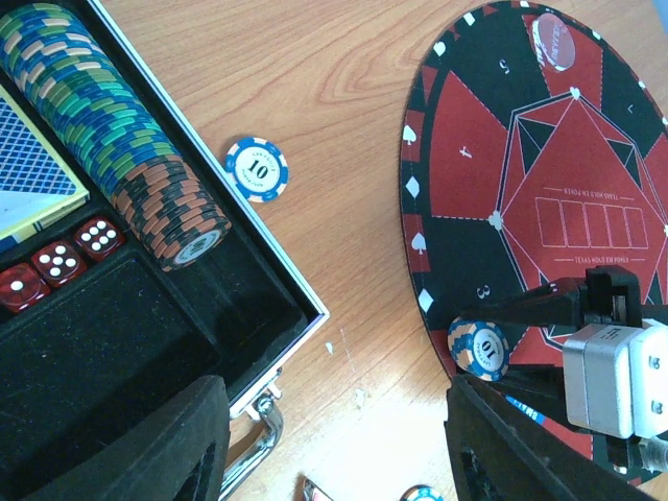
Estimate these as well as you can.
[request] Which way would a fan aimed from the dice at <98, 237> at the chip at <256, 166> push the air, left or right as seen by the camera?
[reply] Right.
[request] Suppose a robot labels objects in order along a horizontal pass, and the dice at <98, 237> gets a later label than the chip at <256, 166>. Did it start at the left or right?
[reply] Right.
